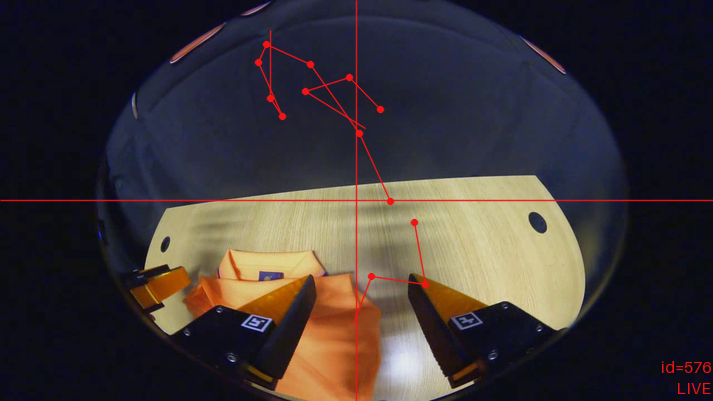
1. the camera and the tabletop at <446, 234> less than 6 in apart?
nope
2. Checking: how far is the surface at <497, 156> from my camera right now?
roughly 10.3 in
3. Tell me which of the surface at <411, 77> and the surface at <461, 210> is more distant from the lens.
the surface at <461, 210>
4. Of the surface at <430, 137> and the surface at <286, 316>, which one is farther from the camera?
the surface at <430, 137>
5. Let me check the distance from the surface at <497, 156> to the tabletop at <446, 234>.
roughly 8.6 in
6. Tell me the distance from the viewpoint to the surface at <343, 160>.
roughly 11.0 in
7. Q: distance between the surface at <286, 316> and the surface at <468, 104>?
roughly 12.9 in
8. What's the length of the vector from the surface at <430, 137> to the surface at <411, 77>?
roughly 4.4 in
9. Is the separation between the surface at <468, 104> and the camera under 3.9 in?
nope
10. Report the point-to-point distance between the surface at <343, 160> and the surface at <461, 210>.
roughly 8.7 in
